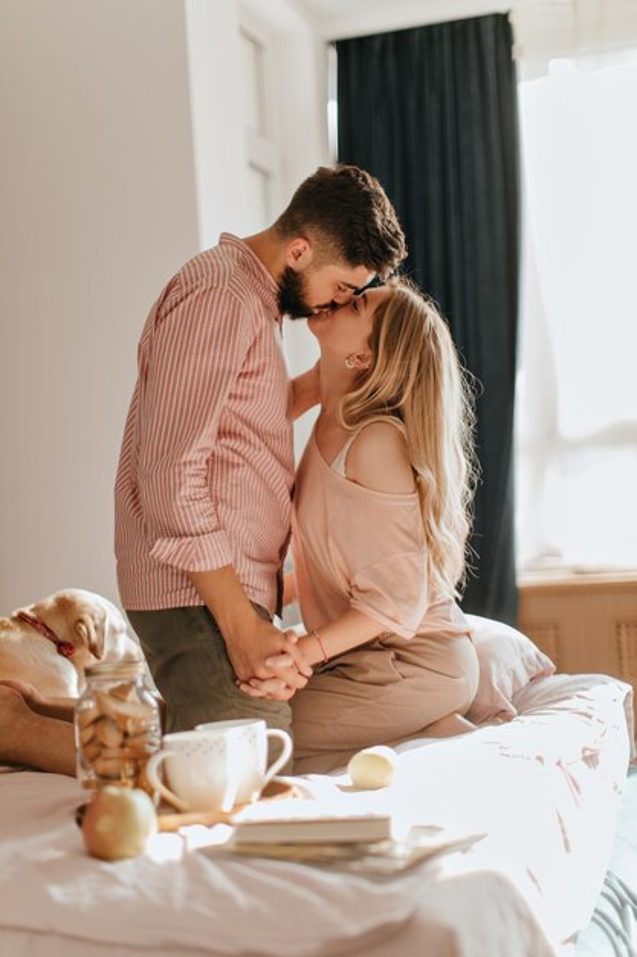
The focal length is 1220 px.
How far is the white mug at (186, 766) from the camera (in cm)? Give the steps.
Endpoints: (145, 771), (236, 771)
Actual span ≈ 10.3 cm
Span in pixels = 236 - 145 = 91 px
Depth = focal length · actual span / span in pixels = 1220 · 10.3 / 91 = 138.1 cm
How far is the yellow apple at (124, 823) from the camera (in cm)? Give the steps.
Endpoints: (82, 823), (157, 823)
Actual span ≈ 7.9 cm
Span in pixels = 157 - 82 = 75 px
Depth = focal length · actual span / span in pixels = 1220 · 7.9 / 75 = 128.5 cm
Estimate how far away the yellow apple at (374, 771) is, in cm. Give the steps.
Endpoints: (346, 769), (395, 769)
Actual span ≈ 6.5 cm
Span in pixels = 395 - 346 = 49 px
Depth = focal length · actual span / span in pixels = 1220 · 6.5 / 49 = 161.8 cm
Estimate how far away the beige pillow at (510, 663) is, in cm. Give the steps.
Endpoints: (476, 615), (477, 725)
Actual span ≈ 23.7 cm
Span in pixels = √((477 - 476)² + (725 - 615)²) = 110 px
Depth = focal length · actual span / span in pixels = 1220 · 23.7 / 110 = 262.9 cm
